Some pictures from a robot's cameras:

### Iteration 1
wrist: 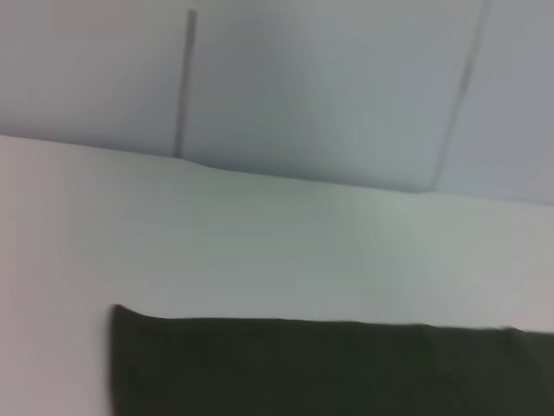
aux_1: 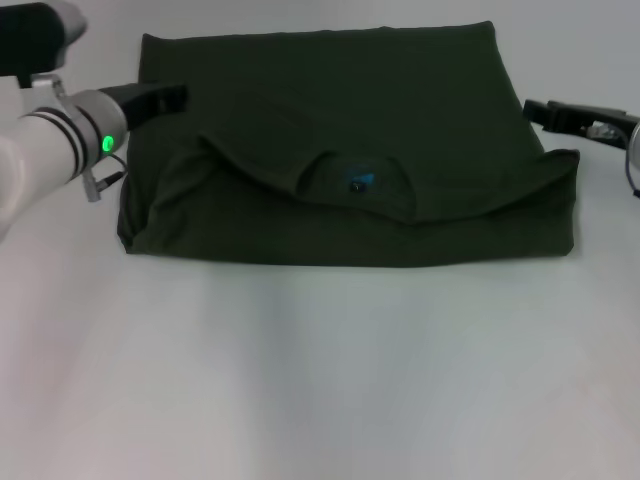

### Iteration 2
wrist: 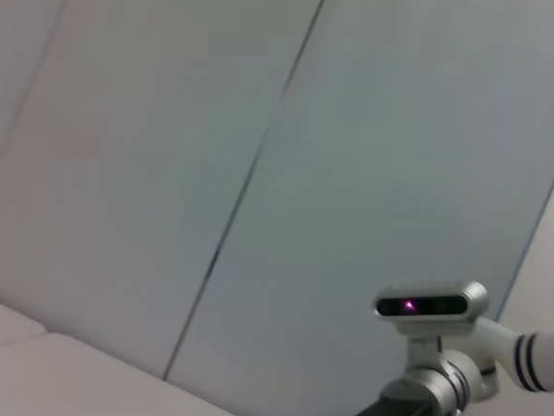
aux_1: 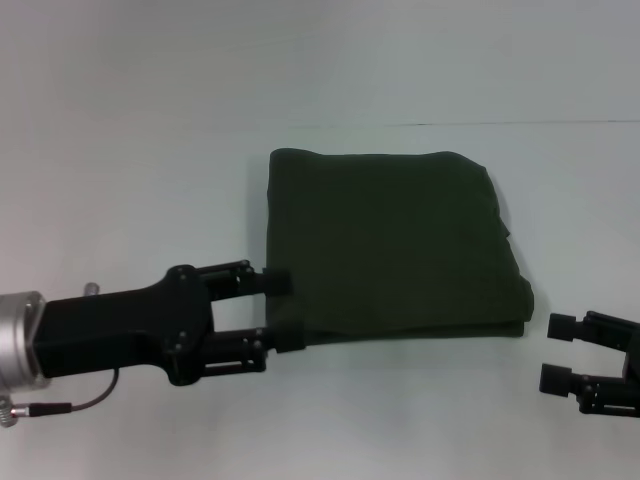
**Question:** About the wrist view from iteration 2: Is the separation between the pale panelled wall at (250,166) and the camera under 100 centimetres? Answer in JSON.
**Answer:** {"result": true}

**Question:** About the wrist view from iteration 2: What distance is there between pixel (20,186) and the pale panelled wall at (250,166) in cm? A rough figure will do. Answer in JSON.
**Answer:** {"result_cm": 36}

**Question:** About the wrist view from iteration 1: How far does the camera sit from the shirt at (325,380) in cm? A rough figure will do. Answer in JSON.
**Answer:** {"result_cm": 42}

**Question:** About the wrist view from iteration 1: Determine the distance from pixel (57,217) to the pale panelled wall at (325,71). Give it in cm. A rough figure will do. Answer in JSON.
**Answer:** {"result_cm": 40}

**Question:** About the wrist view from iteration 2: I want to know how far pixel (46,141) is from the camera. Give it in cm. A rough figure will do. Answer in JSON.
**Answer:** {"result_cm": 88}

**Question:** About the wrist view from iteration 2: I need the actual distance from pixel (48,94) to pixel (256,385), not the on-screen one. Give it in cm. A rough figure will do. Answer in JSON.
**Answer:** {"result_cm": 54}

